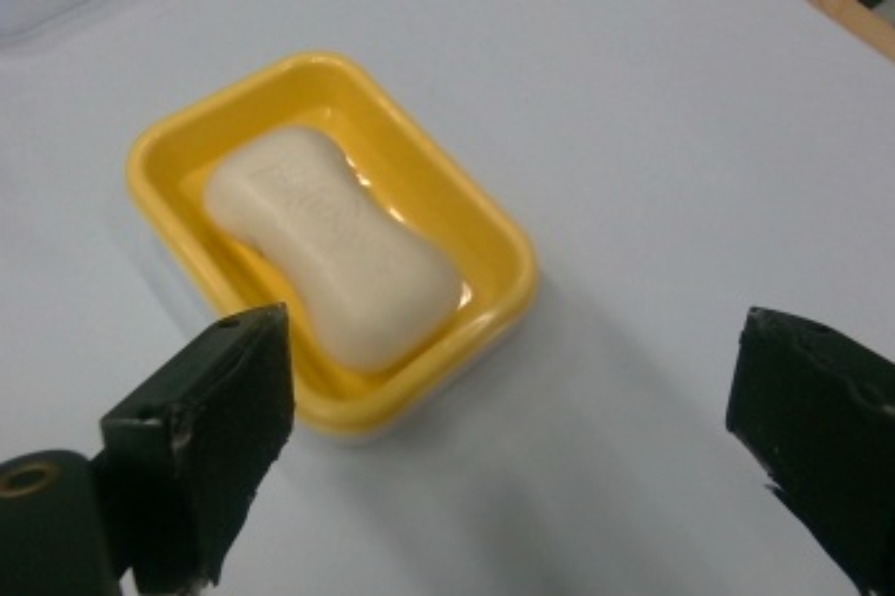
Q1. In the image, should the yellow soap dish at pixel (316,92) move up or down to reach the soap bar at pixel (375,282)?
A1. Down.

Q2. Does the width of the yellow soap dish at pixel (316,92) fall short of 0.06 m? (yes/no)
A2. No.

